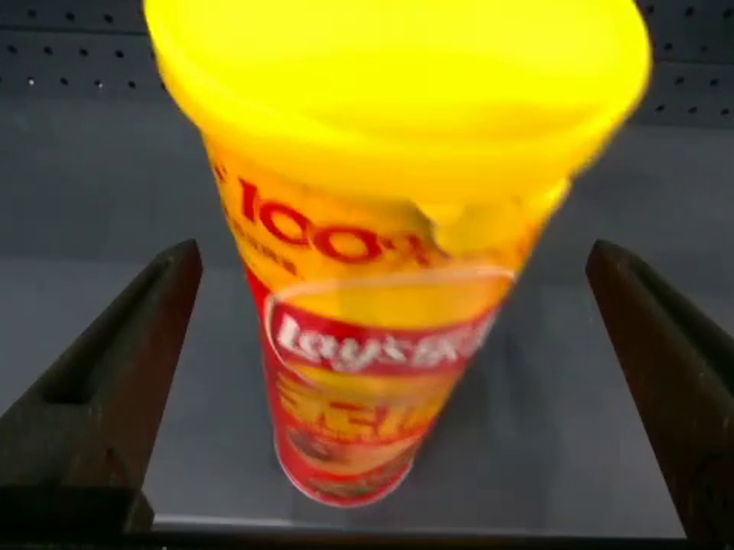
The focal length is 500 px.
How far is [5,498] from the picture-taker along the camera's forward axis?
5.9cm

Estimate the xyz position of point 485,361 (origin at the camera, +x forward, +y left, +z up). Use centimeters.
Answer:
(25.7, -6.0, -4.4)

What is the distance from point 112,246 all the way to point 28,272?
0.045 meters

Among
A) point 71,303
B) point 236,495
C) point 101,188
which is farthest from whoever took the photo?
point 101,188

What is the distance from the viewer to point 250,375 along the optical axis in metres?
0.241

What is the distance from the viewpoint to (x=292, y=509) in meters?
0.206

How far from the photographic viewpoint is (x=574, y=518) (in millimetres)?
214

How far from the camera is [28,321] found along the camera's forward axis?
0.820ft

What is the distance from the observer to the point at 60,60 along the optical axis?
0.341 meters

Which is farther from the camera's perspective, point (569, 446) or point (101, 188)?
point (101, 188)

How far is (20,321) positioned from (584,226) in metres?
0.327

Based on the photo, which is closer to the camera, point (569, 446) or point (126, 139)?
point (569, 446)

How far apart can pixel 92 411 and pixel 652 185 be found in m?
0.372

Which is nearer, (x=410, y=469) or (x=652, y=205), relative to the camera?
(x=410, y=469)

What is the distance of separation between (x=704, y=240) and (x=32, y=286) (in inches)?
15.67

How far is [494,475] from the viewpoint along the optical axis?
8.73 inches

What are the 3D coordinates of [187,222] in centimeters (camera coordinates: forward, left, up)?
(29.7, 10.7, 3.1)

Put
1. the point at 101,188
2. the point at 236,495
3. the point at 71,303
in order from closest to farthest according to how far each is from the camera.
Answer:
the point at 236,495, the point at 71,303, the point at 101,188

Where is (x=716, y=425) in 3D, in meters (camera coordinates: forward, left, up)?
(0.078, -0.053, -0.023)

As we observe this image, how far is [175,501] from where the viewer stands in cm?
20.3

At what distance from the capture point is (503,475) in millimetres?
222

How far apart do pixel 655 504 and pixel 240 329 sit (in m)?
0.207

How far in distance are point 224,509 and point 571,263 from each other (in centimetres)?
22.9
